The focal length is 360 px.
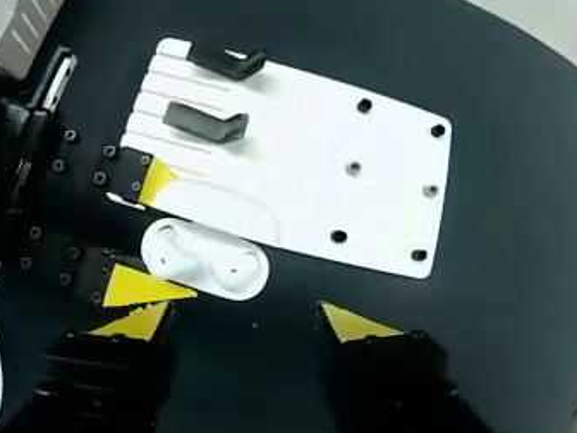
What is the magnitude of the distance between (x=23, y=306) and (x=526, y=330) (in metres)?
0.53

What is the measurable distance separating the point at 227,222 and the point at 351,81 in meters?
0.26

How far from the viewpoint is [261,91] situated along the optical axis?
0.31m

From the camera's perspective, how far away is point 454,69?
35.2 centimetres

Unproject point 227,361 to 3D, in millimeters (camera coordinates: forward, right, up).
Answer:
(294, -49, -127)

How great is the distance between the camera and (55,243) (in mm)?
128

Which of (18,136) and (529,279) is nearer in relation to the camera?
(18,136)

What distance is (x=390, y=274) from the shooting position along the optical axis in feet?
1.05

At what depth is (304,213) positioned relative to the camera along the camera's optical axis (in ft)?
1.00

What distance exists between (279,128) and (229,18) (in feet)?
0.42

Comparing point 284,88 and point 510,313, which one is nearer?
point 284,88

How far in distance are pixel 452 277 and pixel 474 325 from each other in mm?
64

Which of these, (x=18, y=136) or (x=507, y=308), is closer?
(x=18, y=136)

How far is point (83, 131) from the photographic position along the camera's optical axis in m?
0.29

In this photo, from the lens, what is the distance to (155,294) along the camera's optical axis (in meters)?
0.13

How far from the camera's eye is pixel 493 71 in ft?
1.19

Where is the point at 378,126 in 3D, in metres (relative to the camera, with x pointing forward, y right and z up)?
(0.322, 0.085, 0.081)

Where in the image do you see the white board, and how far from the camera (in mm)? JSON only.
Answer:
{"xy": [351, 177], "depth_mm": 314}
